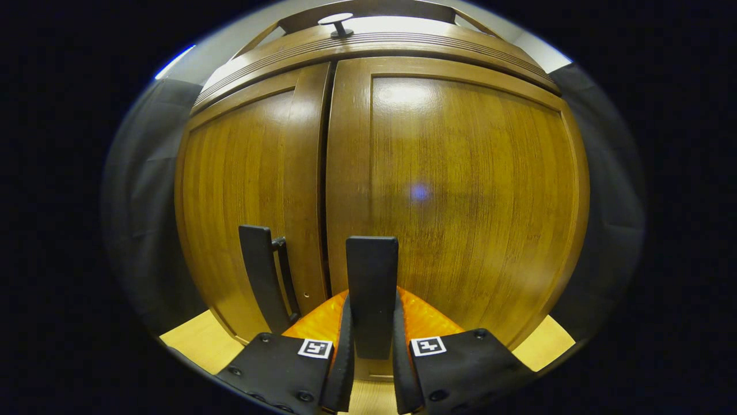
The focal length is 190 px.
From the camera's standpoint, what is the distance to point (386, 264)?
9.9 cm

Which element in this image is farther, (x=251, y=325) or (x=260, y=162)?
(x=251, y=325)

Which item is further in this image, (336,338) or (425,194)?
(425,194)

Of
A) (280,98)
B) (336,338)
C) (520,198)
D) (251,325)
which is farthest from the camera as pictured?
(251,325)

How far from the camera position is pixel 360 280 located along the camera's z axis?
10.2 centimetres

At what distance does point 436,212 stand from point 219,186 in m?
0.218

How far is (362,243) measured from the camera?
0.100 meters

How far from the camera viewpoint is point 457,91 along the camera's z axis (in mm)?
104

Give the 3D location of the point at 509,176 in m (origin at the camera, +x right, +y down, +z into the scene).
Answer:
(0.106, -0.031, 0.108)

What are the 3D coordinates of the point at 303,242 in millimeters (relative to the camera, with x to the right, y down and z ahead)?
(-57, 29, 147)

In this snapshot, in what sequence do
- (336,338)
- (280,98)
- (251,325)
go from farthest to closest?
(251,325) → (280,98) → (336,338)

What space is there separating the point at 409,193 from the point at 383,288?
2.84 inches

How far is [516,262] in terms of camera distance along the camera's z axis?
11.3cm

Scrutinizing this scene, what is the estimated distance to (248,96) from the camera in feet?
0.427

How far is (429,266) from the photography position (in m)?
0.127

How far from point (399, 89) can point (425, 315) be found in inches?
7.11

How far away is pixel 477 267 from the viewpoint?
12.0 centimetres

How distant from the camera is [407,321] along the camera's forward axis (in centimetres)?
8.4

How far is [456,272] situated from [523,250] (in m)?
0.065

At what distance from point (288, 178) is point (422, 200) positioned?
4.25 inches

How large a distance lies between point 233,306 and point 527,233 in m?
0.377

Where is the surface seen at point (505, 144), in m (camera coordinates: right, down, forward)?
(0.105, -0.059, 0.105)
